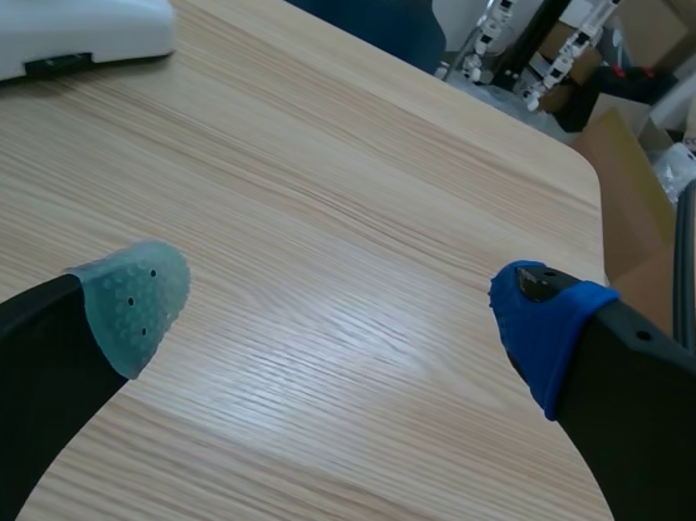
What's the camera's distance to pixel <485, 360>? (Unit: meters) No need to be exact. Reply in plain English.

The range from the camera to pixel <485, 360> is 0.34 m.

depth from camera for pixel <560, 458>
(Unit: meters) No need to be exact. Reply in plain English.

The camera is separated from pixel <560, 458> by 0.32 m.

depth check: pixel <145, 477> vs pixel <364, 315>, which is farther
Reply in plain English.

Measured from the camera, the farther of pixel <145, 477> and pixel <364, 315> is pixel <364, 315>.

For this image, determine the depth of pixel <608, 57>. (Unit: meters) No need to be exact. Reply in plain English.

Pixel <608, 57> appears at a camera distance of 1.78 m.

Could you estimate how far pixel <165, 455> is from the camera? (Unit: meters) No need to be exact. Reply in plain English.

From where the picture was taken, pixel <165, 455> is about 0.25 m away.

